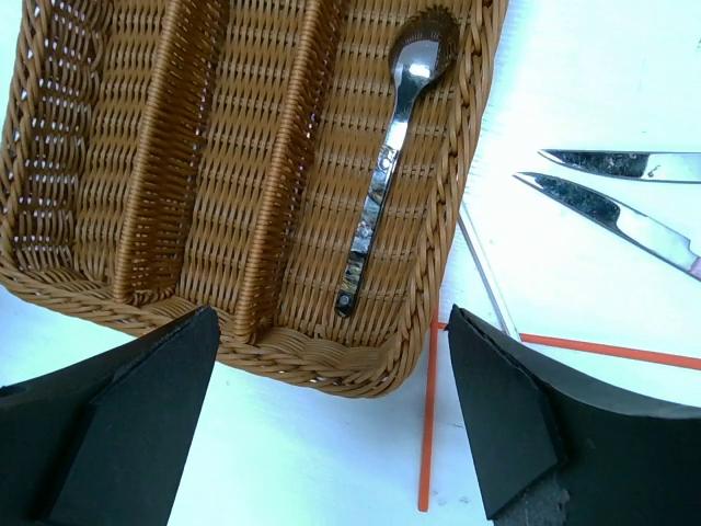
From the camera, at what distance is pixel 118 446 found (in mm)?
86

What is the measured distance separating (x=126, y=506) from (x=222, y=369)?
0.240 metres

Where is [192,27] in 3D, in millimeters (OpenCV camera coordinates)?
(-102, -155, 272)

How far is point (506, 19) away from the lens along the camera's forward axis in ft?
0.907

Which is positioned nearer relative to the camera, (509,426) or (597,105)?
(509,426)

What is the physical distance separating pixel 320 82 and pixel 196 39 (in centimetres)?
8.7

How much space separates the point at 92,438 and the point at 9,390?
0.056ft

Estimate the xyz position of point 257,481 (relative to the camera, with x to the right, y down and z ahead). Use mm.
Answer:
(-70, 160, 322)

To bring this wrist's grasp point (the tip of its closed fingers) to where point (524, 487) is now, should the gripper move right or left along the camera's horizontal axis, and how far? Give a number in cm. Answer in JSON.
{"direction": "right", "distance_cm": 4.1}

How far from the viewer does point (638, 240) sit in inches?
10.54

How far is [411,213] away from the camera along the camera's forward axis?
0.283 m

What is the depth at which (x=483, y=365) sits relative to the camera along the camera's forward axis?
11.1cm

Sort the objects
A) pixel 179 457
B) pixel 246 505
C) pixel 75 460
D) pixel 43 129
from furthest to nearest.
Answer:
1. pixel 246 505
2. pixel 43 129
3. pixel 179 457
4. pixel 75 460

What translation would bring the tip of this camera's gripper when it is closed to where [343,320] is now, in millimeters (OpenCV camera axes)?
(1, 19, 148)

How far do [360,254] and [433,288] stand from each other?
0.207ft

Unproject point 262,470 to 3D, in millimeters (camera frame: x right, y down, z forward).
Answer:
(-67, 151, 321)

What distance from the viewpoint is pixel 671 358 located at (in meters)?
0.266

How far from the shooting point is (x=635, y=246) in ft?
0.880

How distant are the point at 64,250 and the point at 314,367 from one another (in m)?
0.226

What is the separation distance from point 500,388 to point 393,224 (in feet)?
0.643

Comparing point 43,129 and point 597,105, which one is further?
point 43,129

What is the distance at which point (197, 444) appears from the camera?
0.330 m

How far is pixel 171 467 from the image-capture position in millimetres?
111

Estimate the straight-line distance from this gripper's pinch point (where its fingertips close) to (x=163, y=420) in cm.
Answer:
6.3

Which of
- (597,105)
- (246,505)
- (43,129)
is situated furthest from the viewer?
(246,505)

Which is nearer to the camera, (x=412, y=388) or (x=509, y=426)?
(x=509, y=426)

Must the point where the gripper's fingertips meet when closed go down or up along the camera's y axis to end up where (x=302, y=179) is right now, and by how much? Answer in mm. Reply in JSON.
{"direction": "up", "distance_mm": 77}
